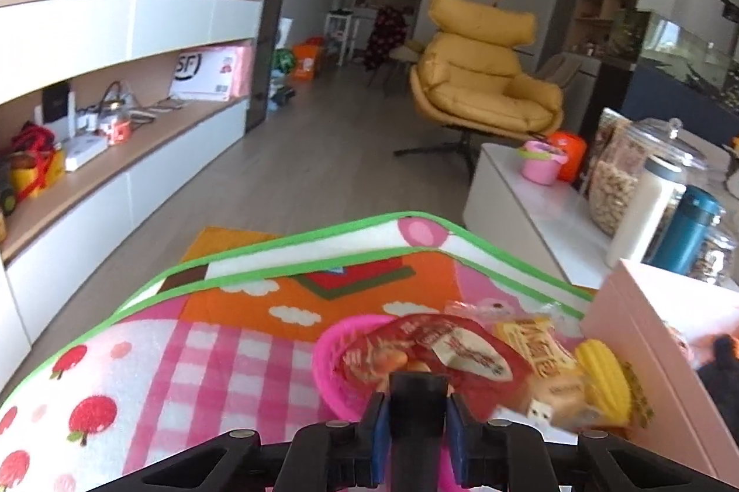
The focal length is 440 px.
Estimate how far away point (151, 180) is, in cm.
124.3
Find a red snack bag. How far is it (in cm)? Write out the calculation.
Pixel: (483, 367)
Opposite edges: (354, 341), (524, 380)
Size in the image = sqrt((524 - 354)^2 + (380 - 341)^2) = 174 px
True size ≈ 8.9 cm
Distance = focal length * true size / size in the image = 440 * 8.9 / 174 = 22.5 cm
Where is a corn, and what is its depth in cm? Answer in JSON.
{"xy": [606, 391], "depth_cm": 24.2}
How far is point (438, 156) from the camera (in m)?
2.422
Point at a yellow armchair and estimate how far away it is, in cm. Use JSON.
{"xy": [470, 43], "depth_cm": 217.9}
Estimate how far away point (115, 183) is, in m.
1.023
